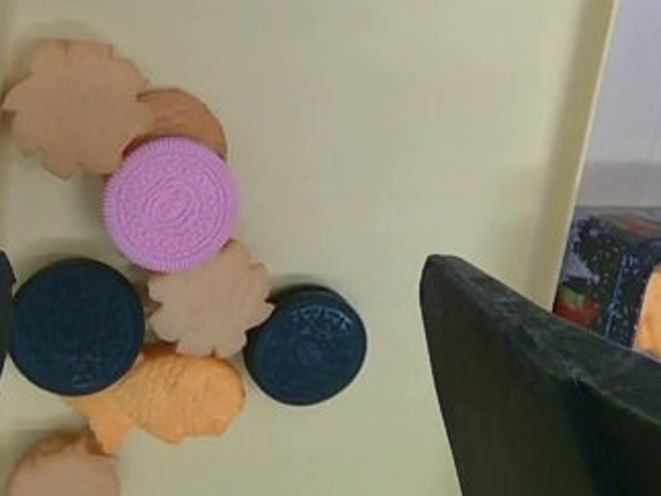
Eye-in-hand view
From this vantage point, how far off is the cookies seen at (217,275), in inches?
11.0 inches

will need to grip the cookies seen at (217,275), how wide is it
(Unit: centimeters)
4.3 centimeters

